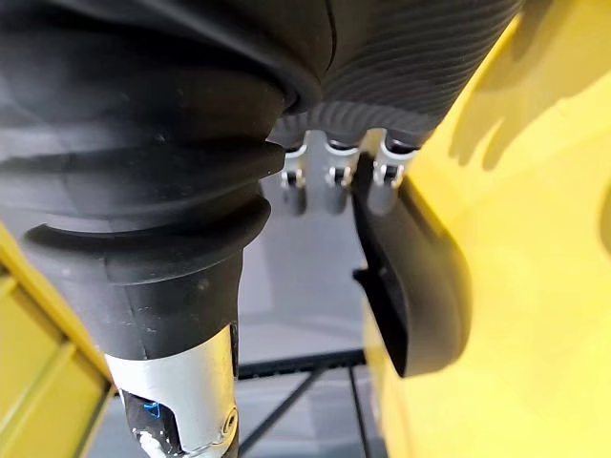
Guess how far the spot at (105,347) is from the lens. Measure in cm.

Roughly 7.5 centimetres from the viewpoint.

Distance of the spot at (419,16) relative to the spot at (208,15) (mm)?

About 50 millimetres.

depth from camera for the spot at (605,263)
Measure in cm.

The camera is 10.7 centimetres from the spot at (605,263).

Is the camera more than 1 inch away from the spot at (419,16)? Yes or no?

Yes

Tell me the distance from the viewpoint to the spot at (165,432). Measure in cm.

Close to 8.7 centimetres.

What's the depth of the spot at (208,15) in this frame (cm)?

4.0 centimetres or so.

